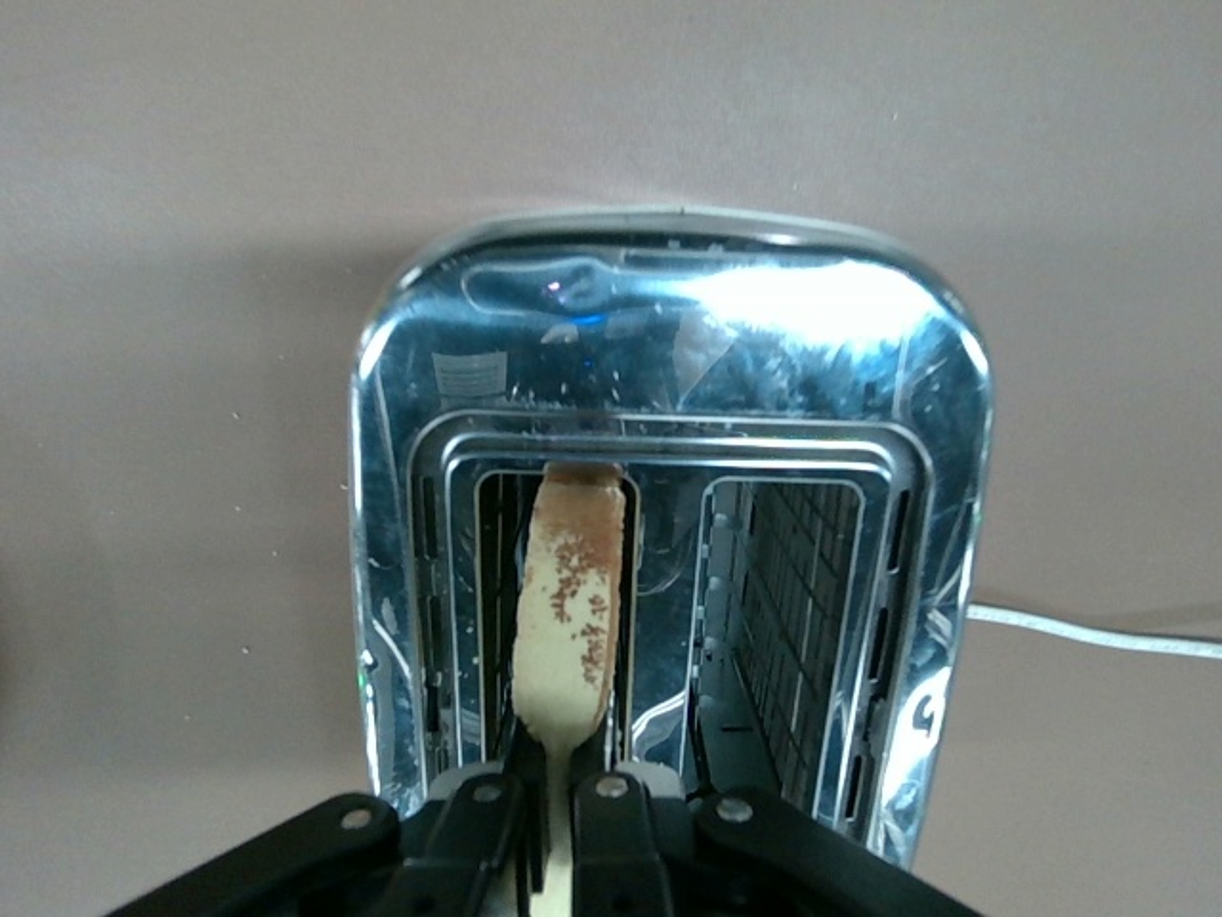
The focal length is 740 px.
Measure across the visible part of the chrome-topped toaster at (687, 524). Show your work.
Physical span ≈ 14.5 cm
Edge pixels: (352, 490), (970, 554)
Apparent span = √((970 - 352)² + (554 - 490)²) = 621 px
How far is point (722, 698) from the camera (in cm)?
31.1
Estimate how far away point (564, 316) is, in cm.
15.3
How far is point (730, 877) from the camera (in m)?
0.10
